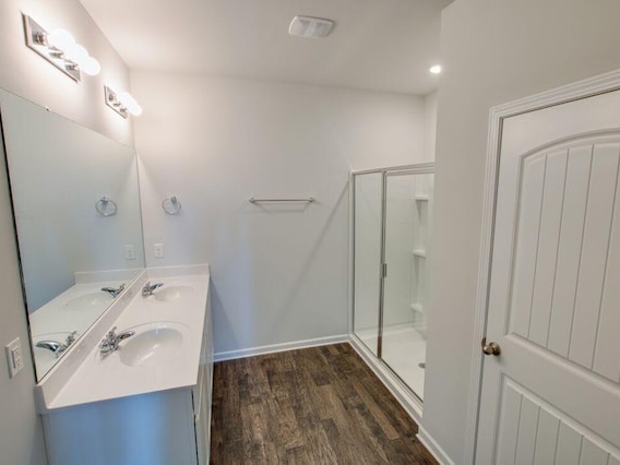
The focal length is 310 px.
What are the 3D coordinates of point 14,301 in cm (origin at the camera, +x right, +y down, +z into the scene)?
(-106, 25, 116)

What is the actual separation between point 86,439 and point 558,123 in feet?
7.34

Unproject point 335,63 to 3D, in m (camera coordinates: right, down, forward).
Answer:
(0.21, -1.37, 2.52)

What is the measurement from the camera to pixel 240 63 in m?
2.54

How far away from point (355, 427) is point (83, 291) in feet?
6.28

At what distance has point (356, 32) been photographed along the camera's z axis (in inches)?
79.9

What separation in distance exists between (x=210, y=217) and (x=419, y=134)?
7.81ft

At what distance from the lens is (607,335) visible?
0.99m

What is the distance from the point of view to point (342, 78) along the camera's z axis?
2838 mm

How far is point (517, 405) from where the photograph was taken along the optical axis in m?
1.32

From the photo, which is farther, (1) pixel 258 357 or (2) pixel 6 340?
(1) pixel 258 357

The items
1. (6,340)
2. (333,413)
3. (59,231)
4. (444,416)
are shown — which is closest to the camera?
(6,340)

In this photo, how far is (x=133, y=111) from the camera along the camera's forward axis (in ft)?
7.92

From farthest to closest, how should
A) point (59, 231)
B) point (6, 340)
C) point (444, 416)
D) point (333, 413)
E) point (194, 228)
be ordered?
point (194, 228) → point (333, 413) → point (444, 416) → point (59, 231) → point (6, 340)

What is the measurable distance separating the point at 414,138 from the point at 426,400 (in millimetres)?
2564

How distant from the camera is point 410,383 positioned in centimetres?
255

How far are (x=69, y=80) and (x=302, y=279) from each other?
2336 mm

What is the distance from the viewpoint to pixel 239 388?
8.76 ft

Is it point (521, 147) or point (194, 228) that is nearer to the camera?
point (521, 147)

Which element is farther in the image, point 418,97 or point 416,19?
point 418,97

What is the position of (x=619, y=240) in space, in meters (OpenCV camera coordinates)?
(0.98, 0.03, 0.94)

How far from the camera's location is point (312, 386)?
8.68ft

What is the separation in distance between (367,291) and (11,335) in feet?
8.98
